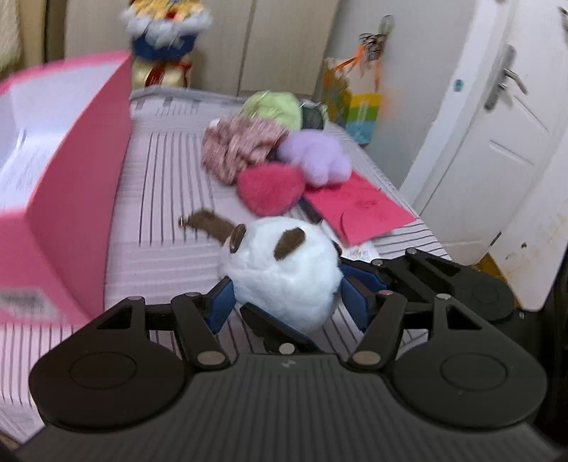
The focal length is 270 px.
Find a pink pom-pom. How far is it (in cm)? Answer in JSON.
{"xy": [270, 188], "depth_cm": 25.0}
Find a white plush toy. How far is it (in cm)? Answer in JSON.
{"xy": [282, 274], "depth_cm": 14.1}
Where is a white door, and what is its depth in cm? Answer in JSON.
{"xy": [496, 142], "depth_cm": 66.6}
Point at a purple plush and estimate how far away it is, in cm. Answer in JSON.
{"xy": [314, 156], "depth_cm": 25.8}
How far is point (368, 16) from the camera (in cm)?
74.1
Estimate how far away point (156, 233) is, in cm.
21.5
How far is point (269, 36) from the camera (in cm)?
86.5
